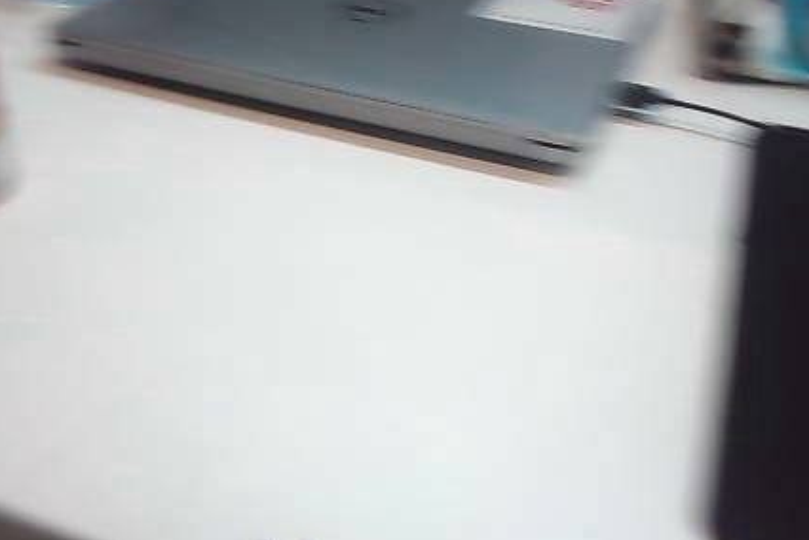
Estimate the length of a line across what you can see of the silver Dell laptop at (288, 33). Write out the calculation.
Actual size ≈ 31.7 cm
Edge pixels: (91, 9), (618, 75)
Size in the image = √((618 − 91)² + (75 − 9)²) = 531 px
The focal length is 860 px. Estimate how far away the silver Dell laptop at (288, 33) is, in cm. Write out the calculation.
Depth = focal length × actual size / size in the image = 860 × 31.7 / 531 = 51.3 cm
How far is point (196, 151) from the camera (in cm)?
43.7
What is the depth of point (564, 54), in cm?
49.0
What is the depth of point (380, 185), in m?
0.412
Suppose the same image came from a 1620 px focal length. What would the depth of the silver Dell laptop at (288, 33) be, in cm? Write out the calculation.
Depth = focal length × actual size / size in the image = 1620 × 31.7 / 531 = 96.7 cm
